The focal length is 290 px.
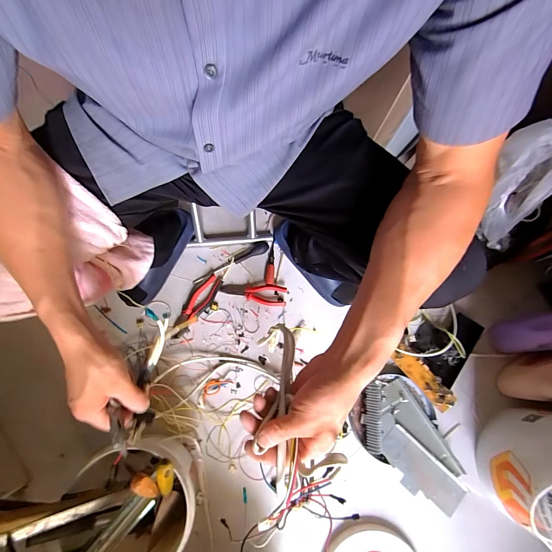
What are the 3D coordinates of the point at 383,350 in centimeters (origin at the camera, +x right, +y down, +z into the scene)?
(10.7, 7.6, 29.8)

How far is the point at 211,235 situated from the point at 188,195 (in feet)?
1.087

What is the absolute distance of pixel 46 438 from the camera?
64.1 centimetres

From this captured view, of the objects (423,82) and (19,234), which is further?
(19,234)

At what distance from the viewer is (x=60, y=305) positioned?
0.307 metres

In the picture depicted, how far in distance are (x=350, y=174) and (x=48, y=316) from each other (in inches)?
15.62

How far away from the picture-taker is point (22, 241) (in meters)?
0.295

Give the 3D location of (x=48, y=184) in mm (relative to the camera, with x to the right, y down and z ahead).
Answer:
(-261, -103, 324)

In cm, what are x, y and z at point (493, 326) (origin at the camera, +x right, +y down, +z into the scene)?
(55.2, 13.4, 78.1)

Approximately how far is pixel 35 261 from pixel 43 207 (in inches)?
2.37

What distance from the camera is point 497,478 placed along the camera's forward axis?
64.2 cm

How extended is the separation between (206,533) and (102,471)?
27.1 centimetres

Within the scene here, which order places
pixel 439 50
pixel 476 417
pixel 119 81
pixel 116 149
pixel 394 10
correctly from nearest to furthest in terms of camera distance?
pixel 394 10 < pixel 439 50 < pixel 119 81 < pixel 116 149 < pixel 476 417

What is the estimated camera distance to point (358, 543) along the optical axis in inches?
24.87

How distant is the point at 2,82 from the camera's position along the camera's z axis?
0.786ft

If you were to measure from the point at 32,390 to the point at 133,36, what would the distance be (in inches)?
33.18

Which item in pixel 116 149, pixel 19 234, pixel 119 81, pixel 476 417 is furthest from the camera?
pixel 476 417

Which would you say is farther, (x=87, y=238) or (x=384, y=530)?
(x=384, y=530)

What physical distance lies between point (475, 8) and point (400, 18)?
0.044 metres

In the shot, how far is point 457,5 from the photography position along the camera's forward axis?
0.200 meters

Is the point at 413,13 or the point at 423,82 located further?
the point at 423,82

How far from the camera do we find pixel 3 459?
22.34 inches

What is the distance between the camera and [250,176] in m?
0.438
